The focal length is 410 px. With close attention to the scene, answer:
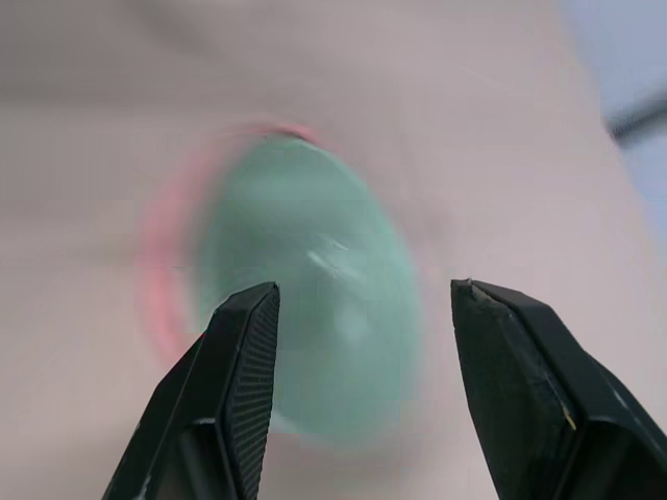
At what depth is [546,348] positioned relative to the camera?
0.065 metres

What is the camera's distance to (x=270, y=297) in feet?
0.305

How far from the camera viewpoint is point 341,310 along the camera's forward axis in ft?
0.792

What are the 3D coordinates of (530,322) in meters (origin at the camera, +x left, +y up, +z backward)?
(-0.035, -0.013, -0.071)

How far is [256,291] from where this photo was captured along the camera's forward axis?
0.091 m

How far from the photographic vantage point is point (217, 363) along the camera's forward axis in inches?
2.63

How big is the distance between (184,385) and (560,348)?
6.0cm

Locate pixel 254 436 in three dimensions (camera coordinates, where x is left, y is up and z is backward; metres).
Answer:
(0.013, -0.034, -0.073)

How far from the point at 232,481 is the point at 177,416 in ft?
0.049

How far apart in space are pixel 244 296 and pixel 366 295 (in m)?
0.175

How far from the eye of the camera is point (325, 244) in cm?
25.0

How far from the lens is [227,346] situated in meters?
0.070

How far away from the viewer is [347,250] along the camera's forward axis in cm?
25.8

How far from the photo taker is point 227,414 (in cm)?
6.1

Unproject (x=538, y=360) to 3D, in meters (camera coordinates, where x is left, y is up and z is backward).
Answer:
(-0.033, -0.018, -0.064)

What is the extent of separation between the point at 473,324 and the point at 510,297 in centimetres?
1.0
